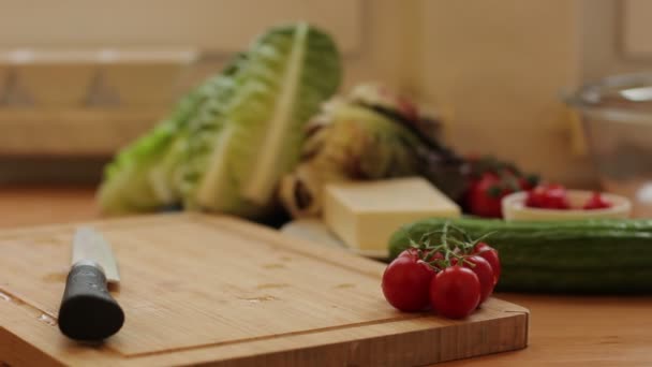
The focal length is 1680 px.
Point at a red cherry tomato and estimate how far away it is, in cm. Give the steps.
Location: (408, 283)
Edge pixels: (406, 310), (409, 254)
Size in the image = √((409 - 406)² + (310 - 254)²) = 56 px
Physical size ≈ 3.5 cm
Depth = focal length × physical size / size in the image = 1680 × 3.5 / 56 = 105.0 cm
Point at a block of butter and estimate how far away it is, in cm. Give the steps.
Location: (381, 208)
Edge pixels: (324, 217), (454, 202)
Size in the image = √((454 - 324)² + (217 - 202)²) = 131 px
Physical size ≈ 10.5 cm
Depth = focal length × physical size / size in the image = 1680 × 10.5 / 131 = 134.7 cm
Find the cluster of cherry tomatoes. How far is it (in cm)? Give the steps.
Location: (442, 276)
Edge pixels: (382, 285), (500, 266)
Size in the image = √((500 - 382)² + (285 - 266)²) = 120 px
Physical size ≈ 7.4 cm
Depth = focal length × physical size / size in the image = 1680 × 7.4 / 120 = 103.6 cm
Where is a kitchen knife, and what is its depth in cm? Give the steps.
Location: (90, 290)
Edge pixels: (89, 340), (91, 228)
Size in the image = √((91 - 89)² + (340 - 228)²) = 112 px
Physical size ≈ 6.6 cm
Depth = focal length × physical size / size in the image = 1680 × 6.6 / 112 = 99.0 cm
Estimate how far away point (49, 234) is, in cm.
136.0
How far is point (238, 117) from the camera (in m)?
1.532
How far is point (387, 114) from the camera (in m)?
1.567
